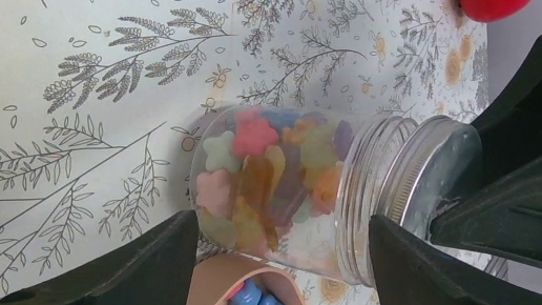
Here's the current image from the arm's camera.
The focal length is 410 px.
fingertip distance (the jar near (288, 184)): 0.035 m.
